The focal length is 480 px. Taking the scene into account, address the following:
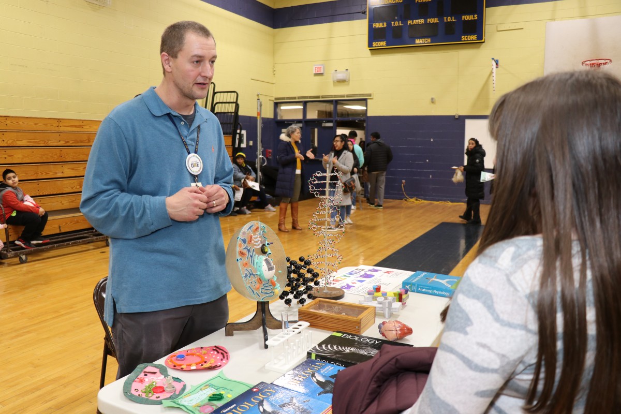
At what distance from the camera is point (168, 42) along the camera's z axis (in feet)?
5.48

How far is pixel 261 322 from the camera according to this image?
171 cm

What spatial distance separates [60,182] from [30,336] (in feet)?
13.0

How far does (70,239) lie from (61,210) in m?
0.86

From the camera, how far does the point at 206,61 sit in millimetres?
1687

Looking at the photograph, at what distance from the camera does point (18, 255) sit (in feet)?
19.3

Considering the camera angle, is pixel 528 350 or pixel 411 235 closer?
pixel 528 350

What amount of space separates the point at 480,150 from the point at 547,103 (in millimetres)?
7970

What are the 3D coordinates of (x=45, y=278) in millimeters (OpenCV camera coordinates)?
(-2794, 755, 5039)

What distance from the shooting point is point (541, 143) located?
2.16 ft

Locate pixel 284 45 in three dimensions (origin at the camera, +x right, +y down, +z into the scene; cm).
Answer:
(-70, -433, 1284)

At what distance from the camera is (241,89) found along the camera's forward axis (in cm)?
1165

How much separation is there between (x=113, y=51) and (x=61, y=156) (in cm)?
234

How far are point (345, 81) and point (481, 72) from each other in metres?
3.29

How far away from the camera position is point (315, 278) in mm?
2139

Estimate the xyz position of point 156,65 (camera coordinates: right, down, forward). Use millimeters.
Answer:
(-2949, -2711, 9164)

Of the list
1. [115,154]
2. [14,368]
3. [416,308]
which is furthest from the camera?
[14,368]

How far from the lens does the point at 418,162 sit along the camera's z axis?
11.8 meters

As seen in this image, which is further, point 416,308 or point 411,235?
point 411,235

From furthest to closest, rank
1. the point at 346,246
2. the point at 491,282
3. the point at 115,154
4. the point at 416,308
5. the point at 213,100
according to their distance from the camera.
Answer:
the point at 213,100, the point at 346,246, the point at 416,308, the point at 115,154, the point at 491,282

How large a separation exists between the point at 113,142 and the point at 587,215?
1.40 metres

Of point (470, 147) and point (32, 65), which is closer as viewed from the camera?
point (32, 65)

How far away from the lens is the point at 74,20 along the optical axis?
7.52m
